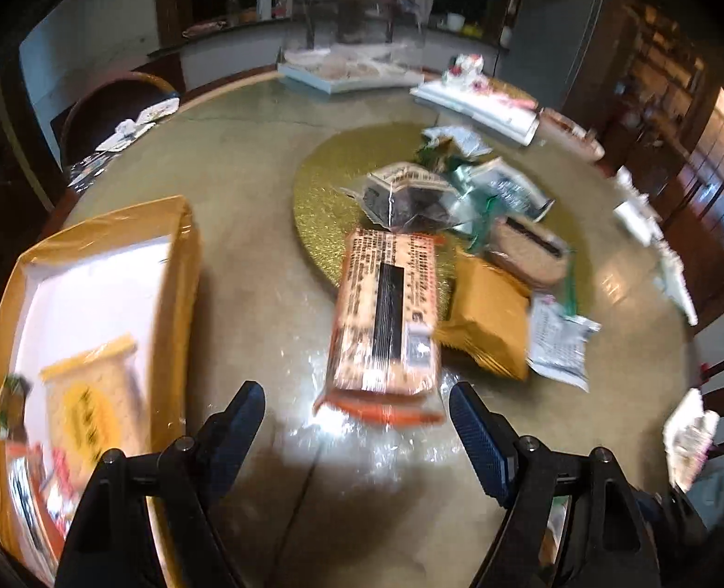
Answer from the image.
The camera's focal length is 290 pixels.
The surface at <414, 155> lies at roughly 28.8 cm from the camera.
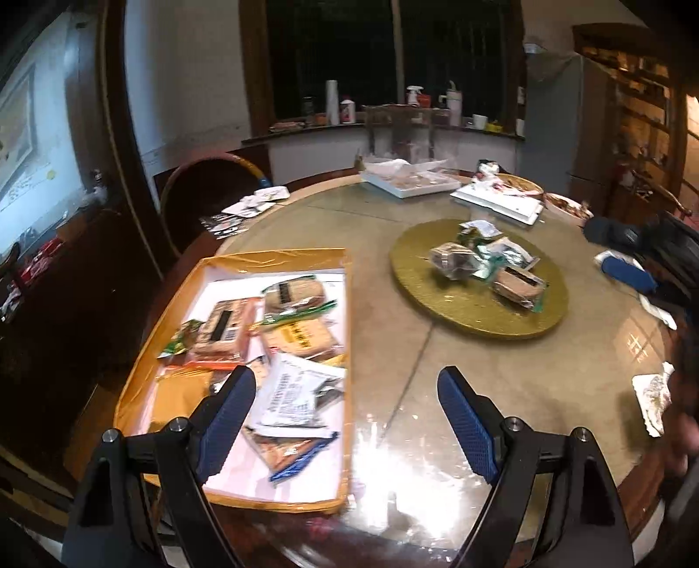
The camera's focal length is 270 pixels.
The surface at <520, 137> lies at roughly 137.4 cm from the camera.
